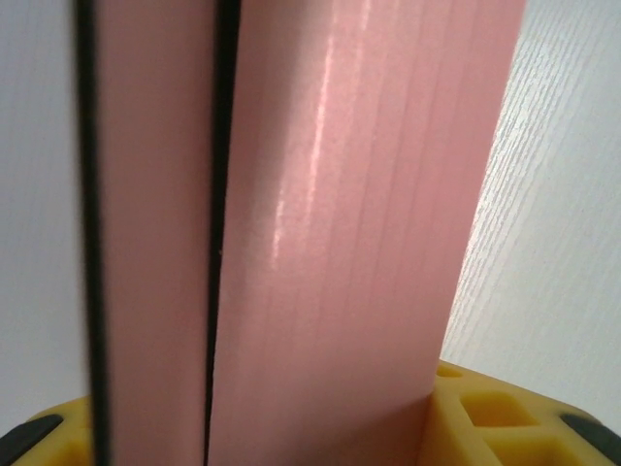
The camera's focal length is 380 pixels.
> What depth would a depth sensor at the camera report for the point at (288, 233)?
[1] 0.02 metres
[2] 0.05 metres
[2]
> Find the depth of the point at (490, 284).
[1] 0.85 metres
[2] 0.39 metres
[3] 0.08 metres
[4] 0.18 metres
[4]
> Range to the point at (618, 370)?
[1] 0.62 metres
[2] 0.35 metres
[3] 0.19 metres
[3]
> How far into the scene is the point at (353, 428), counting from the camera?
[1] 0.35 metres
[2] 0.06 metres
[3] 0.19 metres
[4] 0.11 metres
[2]
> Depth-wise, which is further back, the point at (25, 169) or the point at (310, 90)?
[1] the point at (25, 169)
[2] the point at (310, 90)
[1]
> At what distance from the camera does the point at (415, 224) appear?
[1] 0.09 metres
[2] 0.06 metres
[2]
